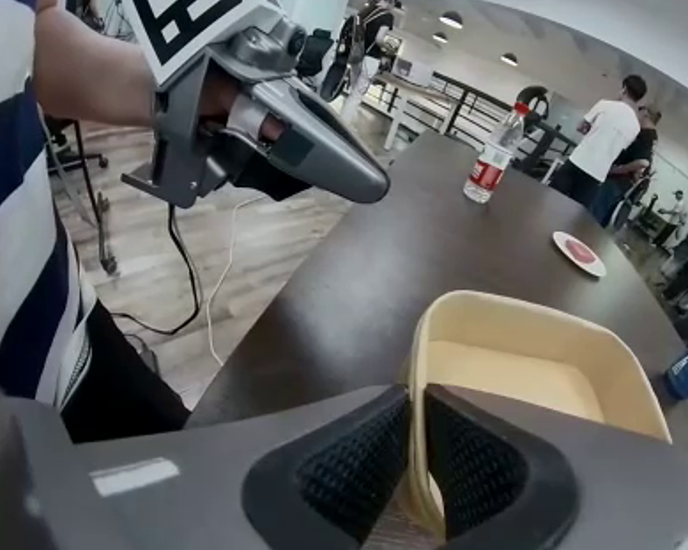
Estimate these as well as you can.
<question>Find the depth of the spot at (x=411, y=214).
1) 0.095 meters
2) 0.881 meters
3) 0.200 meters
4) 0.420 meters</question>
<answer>4</answer>
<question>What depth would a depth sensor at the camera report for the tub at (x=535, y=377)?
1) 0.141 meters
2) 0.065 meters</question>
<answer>1</answer>
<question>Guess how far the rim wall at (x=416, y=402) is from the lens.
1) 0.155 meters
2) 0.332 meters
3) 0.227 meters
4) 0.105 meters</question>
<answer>4</answer>
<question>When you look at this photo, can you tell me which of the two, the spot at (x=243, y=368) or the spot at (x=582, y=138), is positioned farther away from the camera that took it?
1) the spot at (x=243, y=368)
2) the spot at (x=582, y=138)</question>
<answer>2</answer>
